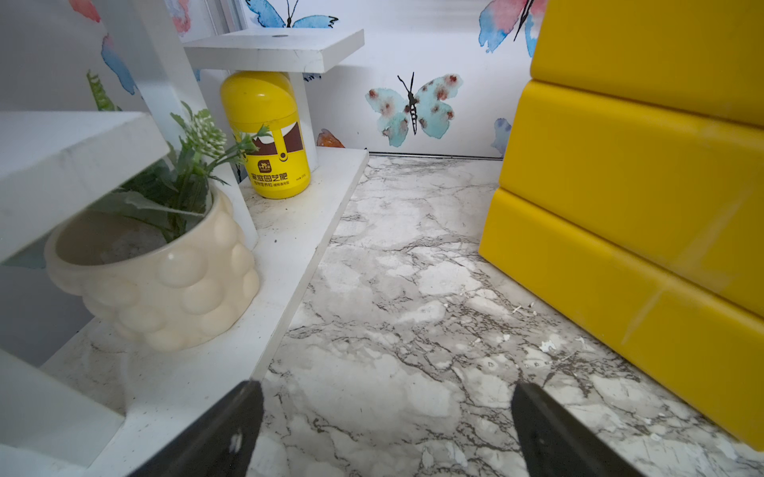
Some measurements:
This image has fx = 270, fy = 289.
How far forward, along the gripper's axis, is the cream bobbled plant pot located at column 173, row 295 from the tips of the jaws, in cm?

7.3

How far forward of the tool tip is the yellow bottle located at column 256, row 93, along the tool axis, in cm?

22.8

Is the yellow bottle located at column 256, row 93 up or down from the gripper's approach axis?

up

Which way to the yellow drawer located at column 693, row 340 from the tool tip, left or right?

right

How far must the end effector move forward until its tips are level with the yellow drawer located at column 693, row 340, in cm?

5.1

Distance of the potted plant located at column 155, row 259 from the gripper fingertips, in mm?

149

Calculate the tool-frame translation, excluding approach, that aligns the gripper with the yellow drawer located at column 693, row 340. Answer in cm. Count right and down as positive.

(17.7, 2.8)

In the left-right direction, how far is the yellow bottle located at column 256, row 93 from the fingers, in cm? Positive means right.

-12.4

